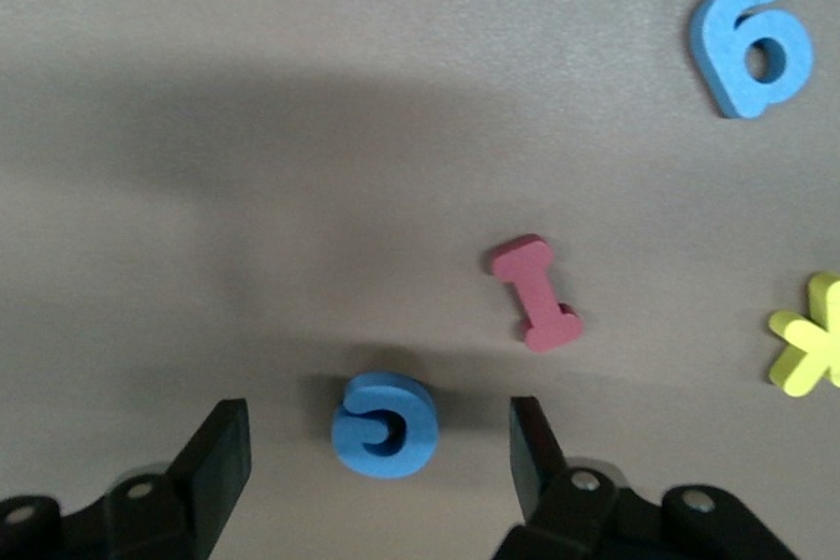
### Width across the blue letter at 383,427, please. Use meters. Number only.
0.031

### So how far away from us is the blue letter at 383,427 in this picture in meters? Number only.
0.164

